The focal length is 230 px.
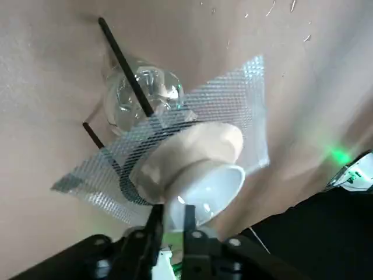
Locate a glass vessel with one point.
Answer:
(124,102)

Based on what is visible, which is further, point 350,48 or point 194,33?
point 350,48

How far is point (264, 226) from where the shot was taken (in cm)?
95.9

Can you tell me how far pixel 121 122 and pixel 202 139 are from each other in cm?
9.7

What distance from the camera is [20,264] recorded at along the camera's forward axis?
0.35m

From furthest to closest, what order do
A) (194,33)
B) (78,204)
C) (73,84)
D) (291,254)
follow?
1. (291,254)
2. (78,204)
3. (194,33)
4. (73,84)

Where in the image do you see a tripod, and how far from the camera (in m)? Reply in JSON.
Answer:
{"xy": [125, 65], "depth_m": 0.162}

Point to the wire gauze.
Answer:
(233, 105)

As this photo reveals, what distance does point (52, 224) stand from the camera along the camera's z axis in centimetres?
33.0

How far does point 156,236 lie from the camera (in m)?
0.12

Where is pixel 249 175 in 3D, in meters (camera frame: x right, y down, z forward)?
(0.151, 0.078, 0.550)

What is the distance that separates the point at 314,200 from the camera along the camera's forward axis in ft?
3.50

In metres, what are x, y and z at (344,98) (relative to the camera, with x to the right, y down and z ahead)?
(0.357, -0.104, 0.510)

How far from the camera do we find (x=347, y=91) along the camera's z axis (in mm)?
496

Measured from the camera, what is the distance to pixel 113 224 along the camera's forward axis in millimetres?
408

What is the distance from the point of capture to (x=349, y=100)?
53.6cm

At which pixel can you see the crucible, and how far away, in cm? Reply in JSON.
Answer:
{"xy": [212, 183], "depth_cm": 14.7}

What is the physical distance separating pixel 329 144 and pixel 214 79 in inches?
27.59

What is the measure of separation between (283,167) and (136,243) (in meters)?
0.59

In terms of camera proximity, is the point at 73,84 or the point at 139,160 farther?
the point at 73,84

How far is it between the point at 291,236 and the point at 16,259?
0.95 meters
